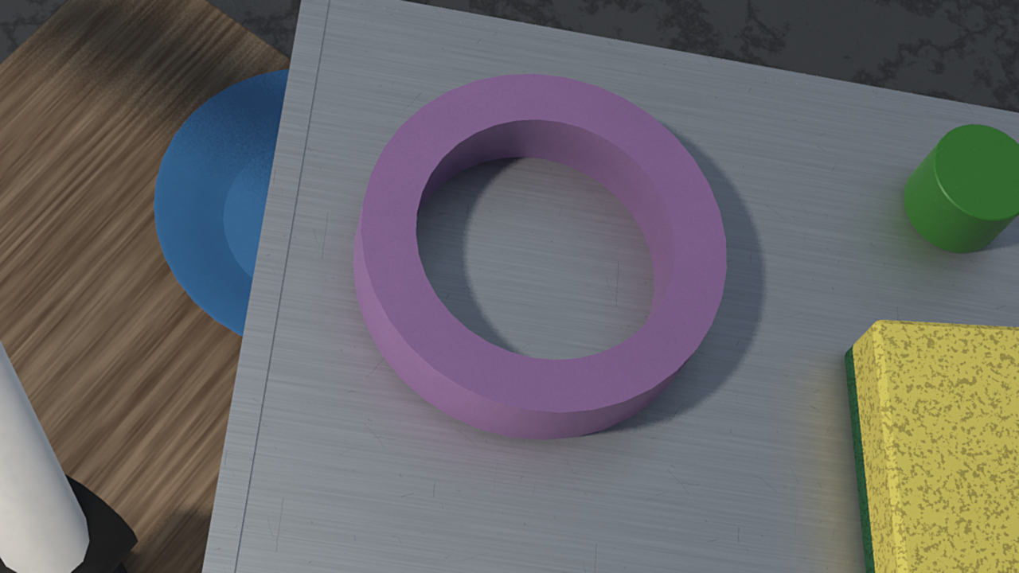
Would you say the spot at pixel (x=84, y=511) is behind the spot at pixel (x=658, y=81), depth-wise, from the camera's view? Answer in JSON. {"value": true}
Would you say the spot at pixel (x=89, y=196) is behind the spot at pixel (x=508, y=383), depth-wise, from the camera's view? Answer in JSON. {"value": true}
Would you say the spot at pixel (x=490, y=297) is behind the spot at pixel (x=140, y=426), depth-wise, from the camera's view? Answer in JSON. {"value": false}
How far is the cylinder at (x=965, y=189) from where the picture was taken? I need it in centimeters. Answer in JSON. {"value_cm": 53.6}
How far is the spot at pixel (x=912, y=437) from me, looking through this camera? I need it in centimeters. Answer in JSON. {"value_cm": 49.8}
